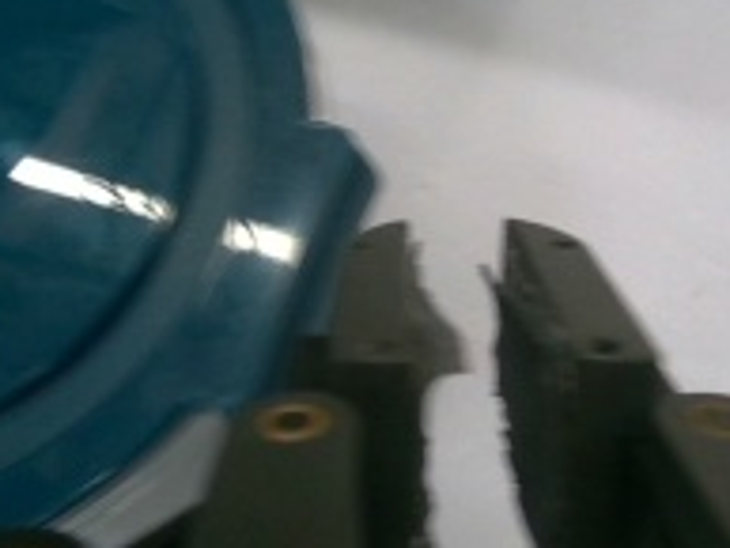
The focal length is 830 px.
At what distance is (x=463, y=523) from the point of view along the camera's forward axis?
0.179m

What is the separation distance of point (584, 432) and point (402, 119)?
150 millimetres

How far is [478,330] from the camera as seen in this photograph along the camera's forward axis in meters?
0.193

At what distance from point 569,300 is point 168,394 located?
65mm

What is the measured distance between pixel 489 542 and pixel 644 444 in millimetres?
112

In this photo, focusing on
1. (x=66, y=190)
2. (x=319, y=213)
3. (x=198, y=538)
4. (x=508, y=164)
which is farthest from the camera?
(x=508, y=164)

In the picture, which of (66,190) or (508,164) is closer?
(66,190)

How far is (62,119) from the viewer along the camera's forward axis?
0.472 ft

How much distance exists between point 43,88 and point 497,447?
0.118 meters

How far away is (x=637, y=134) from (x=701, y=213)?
2.6 centimetres

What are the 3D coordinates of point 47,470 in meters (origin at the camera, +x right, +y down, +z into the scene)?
(-0.047, 0.029, 0.123)

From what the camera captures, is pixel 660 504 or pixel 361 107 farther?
pixel 361 107

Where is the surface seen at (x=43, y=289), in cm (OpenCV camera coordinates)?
(-5.1, 0.2, 13.3)

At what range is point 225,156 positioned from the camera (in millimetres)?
138

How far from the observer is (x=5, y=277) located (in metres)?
0.134

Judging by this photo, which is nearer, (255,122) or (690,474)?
(690,474)

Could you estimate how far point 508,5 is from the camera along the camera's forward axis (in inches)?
8.80

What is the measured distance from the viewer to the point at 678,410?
0.073 meters

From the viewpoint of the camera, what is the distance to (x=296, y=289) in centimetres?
11.8

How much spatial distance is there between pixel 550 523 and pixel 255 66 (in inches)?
3.75

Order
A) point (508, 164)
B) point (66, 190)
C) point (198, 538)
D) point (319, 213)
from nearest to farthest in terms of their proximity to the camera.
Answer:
point (198, 538) < point (319, 213) < point (66, 190) < point (508, 164)

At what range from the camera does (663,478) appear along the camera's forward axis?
0.224 feet

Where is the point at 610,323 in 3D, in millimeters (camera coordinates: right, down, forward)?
(25, 5, 83)
